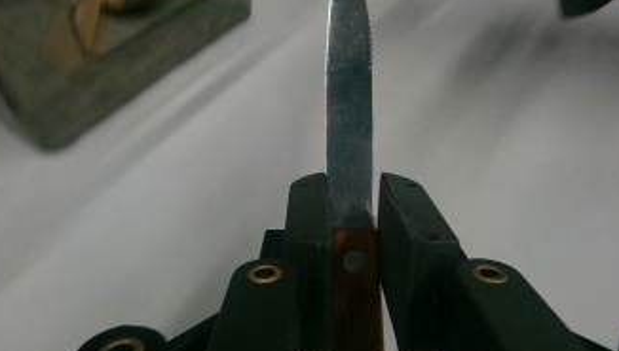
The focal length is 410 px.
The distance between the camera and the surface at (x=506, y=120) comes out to 22.8 cm.
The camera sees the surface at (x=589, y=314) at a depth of 16.3 cm.
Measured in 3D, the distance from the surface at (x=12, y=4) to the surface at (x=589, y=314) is 24.4 cm.
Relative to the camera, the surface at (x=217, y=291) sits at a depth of 15.7 cm.
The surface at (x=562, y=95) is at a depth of 24.5 cm.
